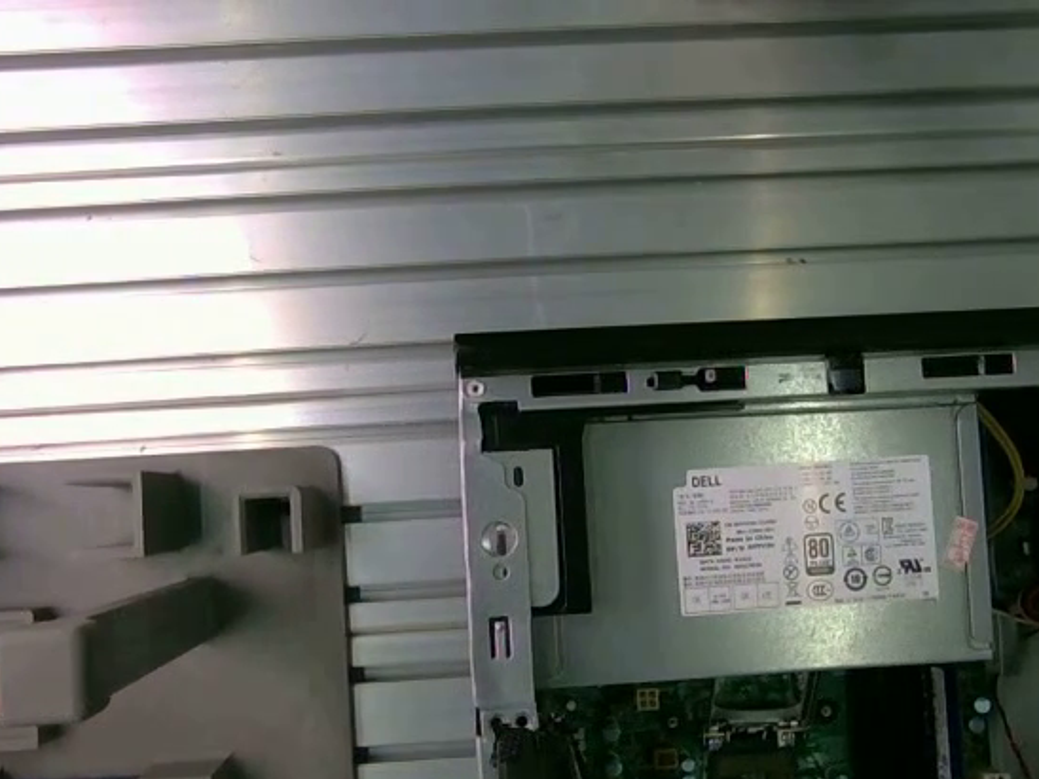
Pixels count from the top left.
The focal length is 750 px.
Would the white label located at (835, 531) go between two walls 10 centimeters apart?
yes
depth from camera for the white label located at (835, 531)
approx. 22.0 centimeters
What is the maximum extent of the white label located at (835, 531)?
approx. 7.6 centimeters
